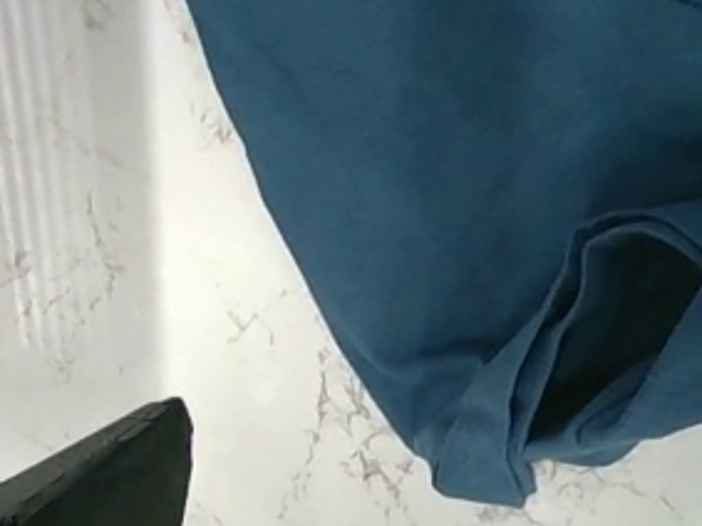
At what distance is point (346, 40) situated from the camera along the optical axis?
8.29 inches

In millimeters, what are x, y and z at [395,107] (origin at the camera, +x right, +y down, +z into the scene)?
(10, -34, 215)

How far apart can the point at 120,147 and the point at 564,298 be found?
0.121m

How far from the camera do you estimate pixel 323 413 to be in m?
0.275

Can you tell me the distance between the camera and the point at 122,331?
0.282m

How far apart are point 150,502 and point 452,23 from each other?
0.384ft

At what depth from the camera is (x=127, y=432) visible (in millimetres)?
133

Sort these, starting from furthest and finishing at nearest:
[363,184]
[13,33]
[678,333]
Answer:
[13,33] > [363,184] > [678,333]

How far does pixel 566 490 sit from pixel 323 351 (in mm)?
77

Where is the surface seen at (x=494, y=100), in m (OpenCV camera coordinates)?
(0.031, -0.035, 0.209)

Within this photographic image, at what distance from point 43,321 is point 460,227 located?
0.131m

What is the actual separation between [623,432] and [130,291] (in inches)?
5.78

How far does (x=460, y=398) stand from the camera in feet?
0.797

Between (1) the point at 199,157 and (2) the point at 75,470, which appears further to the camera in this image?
(1) the point at 199,157

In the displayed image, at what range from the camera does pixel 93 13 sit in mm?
241

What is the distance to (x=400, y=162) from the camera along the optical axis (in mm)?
223

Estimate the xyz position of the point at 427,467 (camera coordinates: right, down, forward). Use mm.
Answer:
(22, 58, 274)

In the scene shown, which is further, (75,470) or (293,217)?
(293,217)

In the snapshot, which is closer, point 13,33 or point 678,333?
point 678,333

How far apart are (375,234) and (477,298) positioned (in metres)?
0.029

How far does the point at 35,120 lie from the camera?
0.850 feet

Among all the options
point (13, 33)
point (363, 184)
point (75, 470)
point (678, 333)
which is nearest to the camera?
point (75, 470)

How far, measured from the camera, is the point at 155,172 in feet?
0.839
